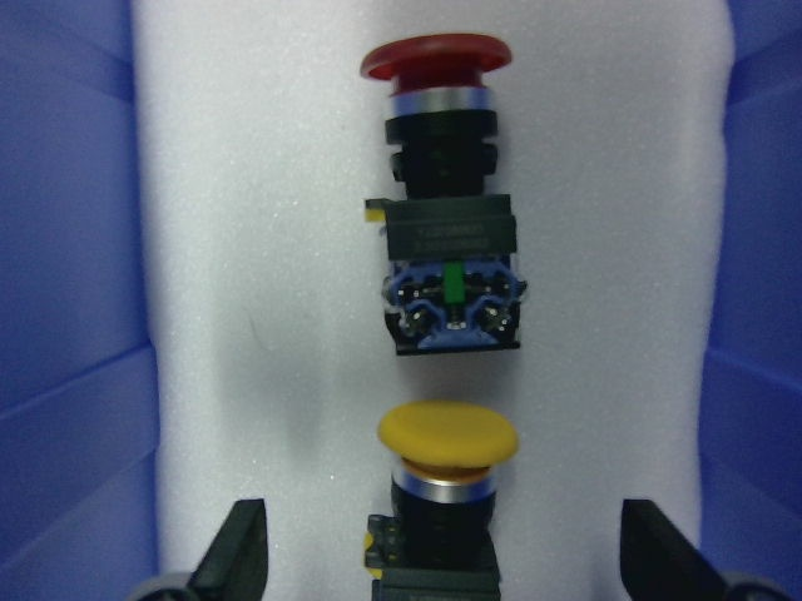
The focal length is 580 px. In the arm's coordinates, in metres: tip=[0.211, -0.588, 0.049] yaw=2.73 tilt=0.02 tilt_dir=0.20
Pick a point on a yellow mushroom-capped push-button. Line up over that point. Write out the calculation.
Yellow mushroom-capped push-button: at (447, 458)
Going straight down, the gripper lands at: (449, 510)
Offset right in the picture ~ -0.001 m
Offset up in the picture ~ 0.018 m
Picture right, in the arm's axes = (cos(yaw), sin(yaw)) = (cos(2.73), sin(2.73)) = (-0.916, 0.400)
Picture up, in the arm's axes = (-sin(yaw), cos(yaw)) = (-0.400, -0.916)
Move = offset right * picture right + offset up * picture up = -0.001 * (-0.916, 0.400) + 0.018 * (-0.400, -0.916) = (-0.006, -0.017) m
Goal = tip + move = (0.211, -0.588) + (-0.006, -0.017) = (0.205, -0.605) m
Length of the move = sqrt((-0.006)**2 + (-0.017)**2) = 0.018 m
Lined up already (within 0.02 m)? 0.018 < 0.02, so yes
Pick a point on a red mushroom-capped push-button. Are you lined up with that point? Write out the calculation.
Red mushroom-capped push-button: at (440, 202)
Going straight down, the gripper lands at: (449, 510)
Offset right in the picture ~ -0.003 m
Offset up in the picture ~ 0.085 m
Picture right, in the arm's axes = (cos(yaw), sin(yaw)) = (cos(2.73), sin(2.73)) = (-0.916, 0.400)
Picture up, in the arm's axes = (-sin(yaw), cos(yaw)) = (-0.400, -0.916)
Move = offset right * picture right + offset up * picture up = -0.003 * (-0.916, 0.400) + 0.085 * (-0.400, -0.916) = (-0.031, -0.079) m
Goal = tip + move = (0.211, -0.588) + (-0.031, -0.079) = (0.180, -0.667) m
Length of the move = sqrt((-0.031)**2 + (-0.079)**2) = 0.085 m
Lined up (within 0.02 m)? 0.085 >= 0.02, so no
